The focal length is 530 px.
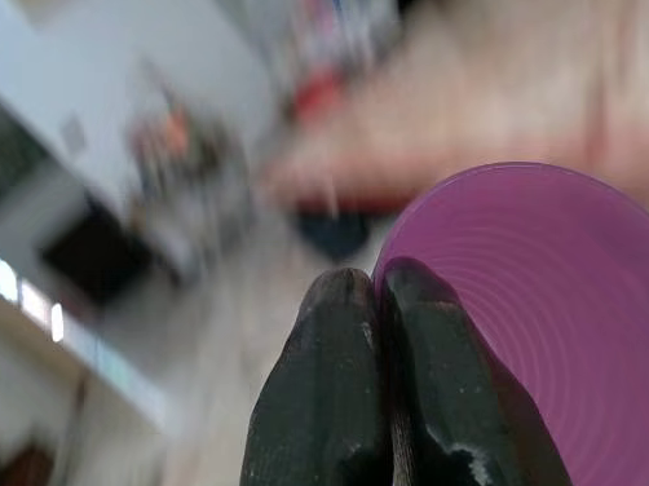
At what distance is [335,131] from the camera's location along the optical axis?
881 millimetres

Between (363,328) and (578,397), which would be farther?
(578,397)

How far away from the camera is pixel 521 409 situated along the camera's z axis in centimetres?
6.1

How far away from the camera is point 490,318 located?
13.4cm

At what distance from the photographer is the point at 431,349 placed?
66 mm

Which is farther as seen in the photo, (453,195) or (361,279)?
(453,195)

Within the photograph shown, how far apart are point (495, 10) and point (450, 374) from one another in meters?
0.956

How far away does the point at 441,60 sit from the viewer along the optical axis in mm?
852

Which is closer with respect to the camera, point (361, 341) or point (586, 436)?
point (361, 341)

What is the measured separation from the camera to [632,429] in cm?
10.4

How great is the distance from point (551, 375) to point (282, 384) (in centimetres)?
8.8

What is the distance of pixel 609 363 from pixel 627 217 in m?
0.034

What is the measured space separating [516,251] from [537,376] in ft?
0.107

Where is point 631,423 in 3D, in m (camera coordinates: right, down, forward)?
(0.063, 0.037, 0.105)

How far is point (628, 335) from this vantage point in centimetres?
11.1

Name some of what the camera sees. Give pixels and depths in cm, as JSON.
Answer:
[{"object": "purple cup", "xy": [564, 350], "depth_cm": 12.5}]

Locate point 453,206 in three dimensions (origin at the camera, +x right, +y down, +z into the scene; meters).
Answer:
(0.028, -0.008, 0.113)

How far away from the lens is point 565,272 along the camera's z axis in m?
0.121
